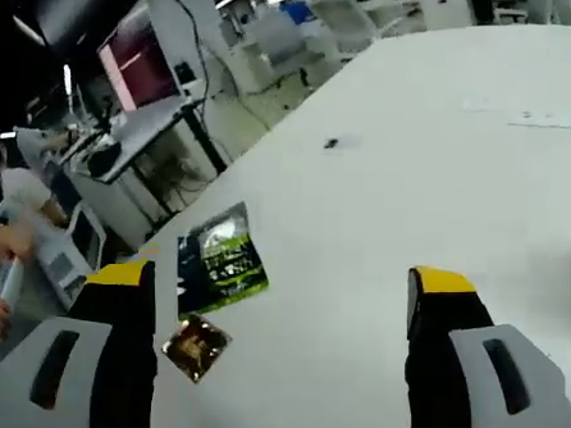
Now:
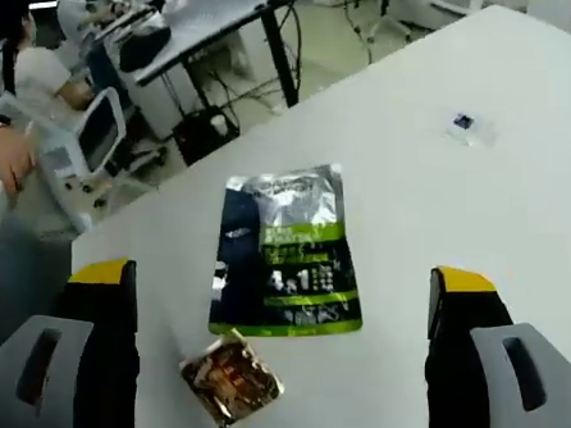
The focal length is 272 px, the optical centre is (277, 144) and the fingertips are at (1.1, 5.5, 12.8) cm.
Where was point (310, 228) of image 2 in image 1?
[230, 241]
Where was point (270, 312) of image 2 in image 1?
[214, 294]
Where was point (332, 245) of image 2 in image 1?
[244, 245]
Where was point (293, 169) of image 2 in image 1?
[219, 212]
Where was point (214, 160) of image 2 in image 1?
[170, 225]
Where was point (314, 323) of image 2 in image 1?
[239, 291]
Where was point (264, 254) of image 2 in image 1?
[204, 264]
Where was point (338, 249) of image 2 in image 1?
[248, 246]
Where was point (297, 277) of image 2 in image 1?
[226, 269]
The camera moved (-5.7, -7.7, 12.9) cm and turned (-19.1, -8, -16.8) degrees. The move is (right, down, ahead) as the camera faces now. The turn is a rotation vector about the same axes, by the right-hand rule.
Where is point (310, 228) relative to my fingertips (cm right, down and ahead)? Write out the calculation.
In image 1: (230, 241)
Lens distortion: small
With the camera's turn undone = (230, 241) rotated by (19.1, 8, 16.8) degrees = (258, 136)
Disparity in y = 136 - 228 = -92 px
Pixels from centre = 136 - 144 = -8 px
Depth = (focal length · move down - pixels from centre · move ahead) / disparity = (272 · (-7.7) - (-8) · 12.9) / (-92) = (-2094.4 - (-103.2)) / (-92) = -1991.2 / (-92) = 21.6 cm
Right of the camera ≈ 2.7 cm
Down from the camera ≈ 6.9 cm
Offset = (right, down, depth) - fingertips = (2.7, 6.9, 21.6) - (1.1, 5.5, 12.8) = (1.6, 1.4, 8.8) cm
Between the fingers? no
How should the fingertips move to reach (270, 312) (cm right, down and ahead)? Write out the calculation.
In image 1: (214, 294)
Lens distortion: large, but it mostly cancels out here
With the camera's turn undone = (214, 294) rotated by (19.1, 8, 16.8) degrees = (234, 174)
Disparity in y = 174 - 312 = -138 px
Pixels from centre = 174 - 144 = 30 px
Depth = (focal length · move down - pixels from centre · move ahead) / disparity = (272 · (-7.7) - 30 · 12.9) / (-138) = (-2094.4 - 387) / (-138) = -2481.4 / (-138) = 18.0 cm
Right of the camera ≈ -0.6 cm
Down from the camera ≈ 12.9 cm
Offset = (right, down, depth) - fingertips = (-0.6, 12.9, 18.0) - (1.1, 5.5, 12.8) = (-1.7, 7.4, 5.2) cm
Between the fingers? no
